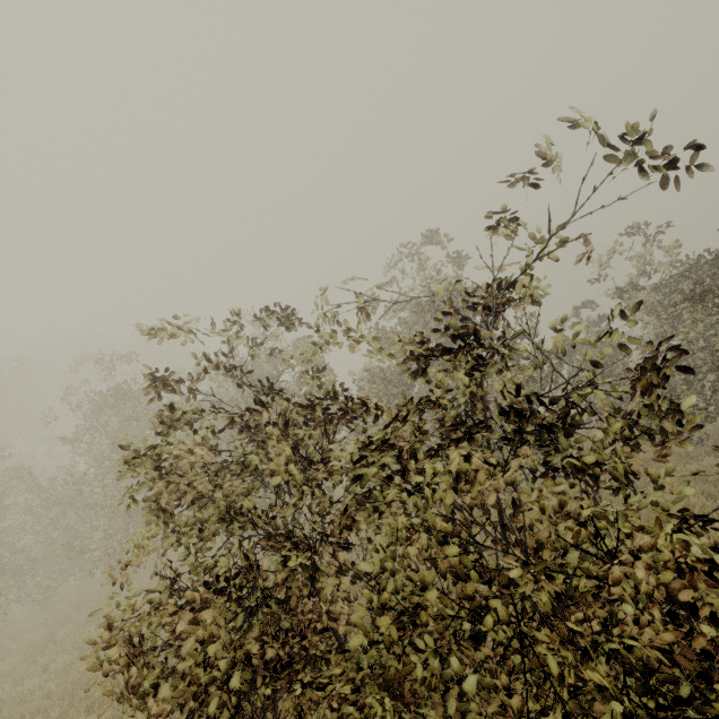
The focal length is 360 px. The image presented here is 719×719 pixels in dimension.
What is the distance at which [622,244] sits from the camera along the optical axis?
7.79 meters

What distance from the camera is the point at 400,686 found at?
2451mm

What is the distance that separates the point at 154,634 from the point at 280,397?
66.4 inches

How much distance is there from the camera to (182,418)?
9.87 feet

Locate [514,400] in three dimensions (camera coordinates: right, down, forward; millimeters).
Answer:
(691, 186, 1612)

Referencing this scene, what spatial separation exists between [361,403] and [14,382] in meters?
26.5

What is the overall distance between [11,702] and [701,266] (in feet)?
50.9

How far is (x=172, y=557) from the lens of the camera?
13.1 m

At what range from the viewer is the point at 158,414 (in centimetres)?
307

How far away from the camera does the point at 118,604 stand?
227 cm

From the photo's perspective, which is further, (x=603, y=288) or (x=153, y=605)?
(x=603, y=288)

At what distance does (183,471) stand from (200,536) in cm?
48

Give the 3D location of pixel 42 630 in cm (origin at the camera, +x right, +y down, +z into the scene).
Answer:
(-816, 698, 927)

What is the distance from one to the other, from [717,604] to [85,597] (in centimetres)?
1555

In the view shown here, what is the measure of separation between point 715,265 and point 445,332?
26.0ft

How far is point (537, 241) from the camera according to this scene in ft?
7.27

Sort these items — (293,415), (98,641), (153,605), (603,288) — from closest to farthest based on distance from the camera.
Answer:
1. (98,641)
2. (153,605)
3. (293,415)
4. (603,288)

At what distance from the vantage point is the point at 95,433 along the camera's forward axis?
11.9 meters

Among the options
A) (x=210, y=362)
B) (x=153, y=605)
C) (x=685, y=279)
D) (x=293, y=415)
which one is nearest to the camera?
(x=153, y=605)

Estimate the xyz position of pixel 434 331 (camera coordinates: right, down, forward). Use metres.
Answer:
(0.51, -0.19, 2.49)

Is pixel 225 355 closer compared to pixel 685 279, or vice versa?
pixel 225 355

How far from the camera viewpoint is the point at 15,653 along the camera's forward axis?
8.36 metres

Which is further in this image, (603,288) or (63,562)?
(603,288)
